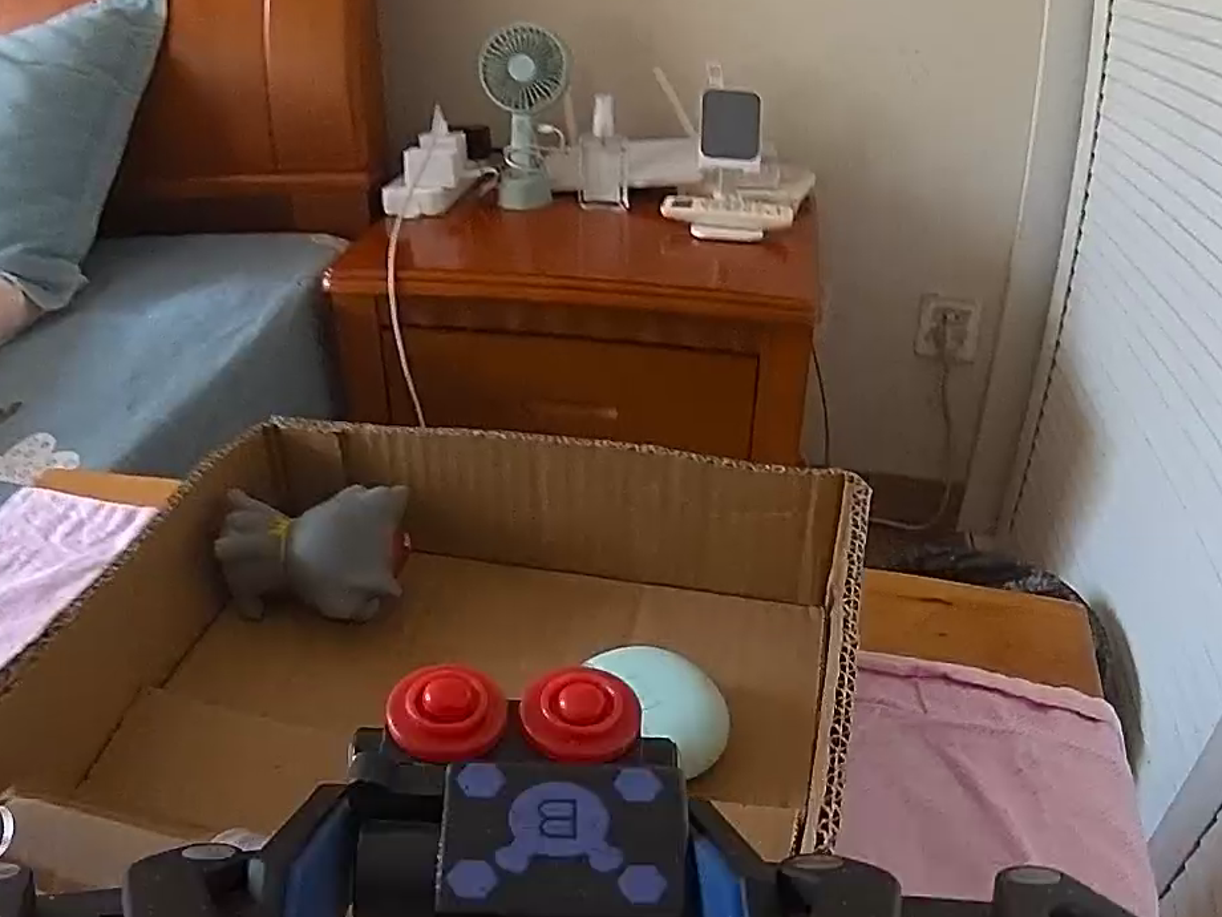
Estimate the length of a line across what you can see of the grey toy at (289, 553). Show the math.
True span ≈ 7.4 cm
Opposite edges: (215, 553), (405, 553)
Span in the image = 405 - 215 = 190 px
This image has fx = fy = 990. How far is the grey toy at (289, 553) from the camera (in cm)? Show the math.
Distance from the camera = focal length * true span / span in the image = 990 * 7.4 / 190 = 38.6 cm
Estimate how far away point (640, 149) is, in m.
1.089
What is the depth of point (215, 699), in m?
0.361
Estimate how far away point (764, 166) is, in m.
1.021
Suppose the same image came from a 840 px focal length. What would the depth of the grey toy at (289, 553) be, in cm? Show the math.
Distance from the camera = focal length * true span / span in the image = 840 * 7.4 / 190 = 32.7 cm
